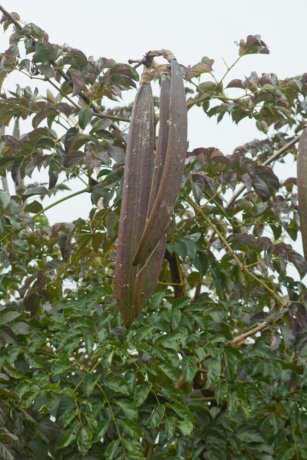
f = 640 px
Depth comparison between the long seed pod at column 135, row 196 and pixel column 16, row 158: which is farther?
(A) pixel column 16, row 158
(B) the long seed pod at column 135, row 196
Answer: A
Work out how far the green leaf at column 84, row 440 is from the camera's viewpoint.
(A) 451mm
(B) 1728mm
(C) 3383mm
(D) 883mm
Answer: B
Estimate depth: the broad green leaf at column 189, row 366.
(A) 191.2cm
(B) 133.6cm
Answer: A
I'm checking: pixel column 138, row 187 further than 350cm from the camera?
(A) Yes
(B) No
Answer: B
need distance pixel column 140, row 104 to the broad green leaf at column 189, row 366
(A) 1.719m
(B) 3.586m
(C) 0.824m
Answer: C
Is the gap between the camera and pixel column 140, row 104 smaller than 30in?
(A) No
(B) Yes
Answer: A
